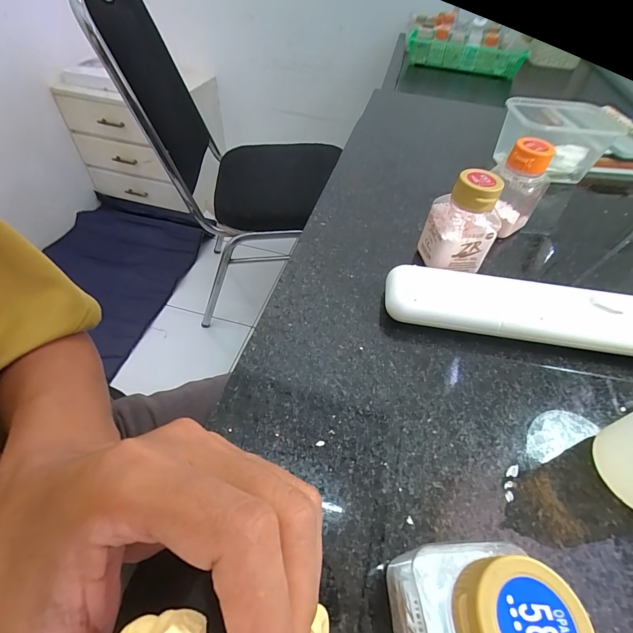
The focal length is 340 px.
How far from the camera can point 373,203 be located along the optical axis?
33.2 centimetres

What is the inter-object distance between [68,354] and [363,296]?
0.230 m

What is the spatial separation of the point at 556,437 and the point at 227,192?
4.596ft

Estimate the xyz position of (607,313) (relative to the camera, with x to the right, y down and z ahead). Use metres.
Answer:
(0.191, -0.002, 0.225)

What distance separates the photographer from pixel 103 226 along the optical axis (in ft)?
4.792

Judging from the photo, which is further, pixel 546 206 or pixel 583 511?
pixel 546 206

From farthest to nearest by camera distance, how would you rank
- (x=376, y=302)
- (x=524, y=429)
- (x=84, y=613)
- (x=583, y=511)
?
1. (x=376, y=302)
2. (x=524, y=429)
3. (x=583, y=511)
4. (x=84, y=613)

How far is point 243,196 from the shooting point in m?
1.374

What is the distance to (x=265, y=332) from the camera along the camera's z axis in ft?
0.741

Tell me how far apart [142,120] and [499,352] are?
0.824 m

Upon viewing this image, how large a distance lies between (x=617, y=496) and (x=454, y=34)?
1053mm

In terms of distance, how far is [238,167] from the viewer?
49.92 inches

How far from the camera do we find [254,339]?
0.723ft

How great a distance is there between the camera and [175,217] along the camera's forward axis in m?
1.462

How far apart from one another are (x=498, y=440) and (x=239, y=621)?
0.529ft

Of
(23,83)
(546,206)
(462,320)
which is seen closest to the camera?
(462,320)

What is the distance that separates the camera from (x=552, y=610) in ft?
0.286

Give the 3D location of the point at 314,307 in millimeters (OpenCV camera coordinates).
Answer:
(-1, -6, 243)

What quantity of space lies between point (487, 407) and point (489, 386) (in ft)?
0.052

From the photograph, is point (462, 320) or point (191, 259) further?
point (191, 259)

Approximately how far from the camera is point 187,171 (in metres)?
1.089

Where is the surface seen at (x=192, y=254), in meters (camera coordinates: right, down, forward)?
(-0.501, -0.251, 1.389)

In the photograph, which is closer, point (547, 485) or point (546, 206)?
point (547, 485)
